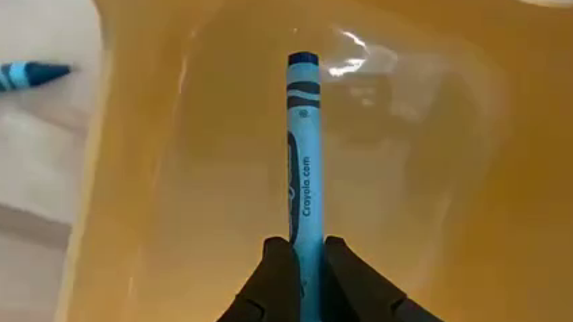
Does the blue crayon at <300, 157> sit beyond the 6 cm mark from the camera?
yes
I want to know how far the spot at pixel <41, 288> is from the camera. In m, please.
approx. 0.170 m
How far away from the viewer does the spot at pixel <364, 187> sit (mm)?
approx. 168 mm
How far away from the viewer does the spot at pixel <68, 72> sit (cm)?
approx. 14.5 cm
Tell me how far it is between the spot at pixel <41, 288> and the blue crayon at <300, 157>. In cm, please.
approx. 13.5 cm
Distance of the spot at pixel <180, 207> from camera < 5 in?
no
